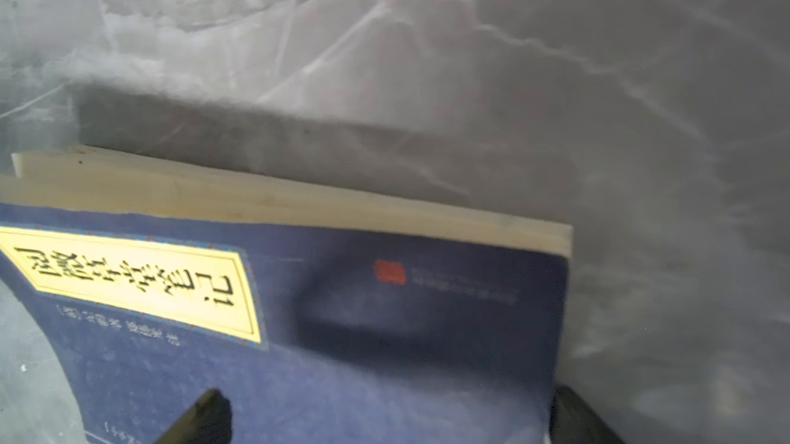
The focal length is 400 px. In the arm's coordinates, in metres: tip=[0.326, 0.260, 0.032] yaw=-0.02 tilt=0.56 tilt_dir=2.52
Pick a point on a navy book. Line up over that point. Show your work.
Navy book: at (372, 344)
Where the gripper would land: (387, 396)
Offset right in the picture ≈ -0.003 m
Offset up in the picture ≈ 0.013 m
Picture right, in the arm's axes = (cos(yaw), sin(yaw)) = (cos(-0.02), sin(-0.02)) = (1.000, -0.020)
Picture up, in the arm's axes = (-sin(yaw), cos(yaw)) = (0.020, 1.000)
Move = offset right × picture right + offset up × picture up = -0.003 × (1.000, -0.020) + 0.013 × (0.020, 1.000) = (-0.003, 0.013) m
New position = tip + move = (0.326, 0.260) + (-0.003, 0.013) = (0.323, 0.273) m
Distance to move = √((-0.003)² + 0.013²) = 0.013 m
Lined up already (within 0.02 m)? 0.013 < 0.02, so yes
